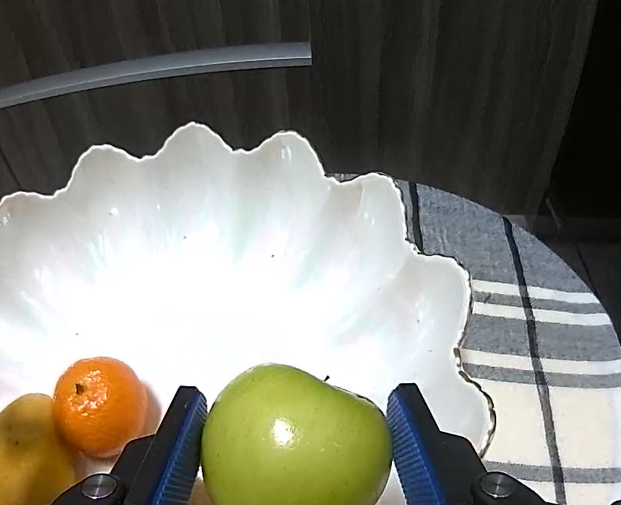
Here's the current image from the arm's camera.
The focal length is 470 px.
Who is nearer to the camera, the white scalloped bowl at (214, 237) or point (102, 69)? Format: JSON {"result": "white scalloped bowl at (214, 237)"}
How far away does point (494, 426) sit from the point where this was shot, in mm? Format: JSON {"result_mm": 141}
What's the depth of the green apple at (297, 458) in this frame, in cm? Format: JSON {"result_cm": 9.2}
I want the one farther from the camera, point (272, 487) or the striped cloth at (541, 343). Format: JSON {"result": "striped cloth at (541, 343)"}
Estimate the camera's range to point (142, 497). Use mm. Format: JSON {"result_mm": 69}
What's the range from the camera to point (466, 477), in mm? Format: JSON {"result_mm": 75}
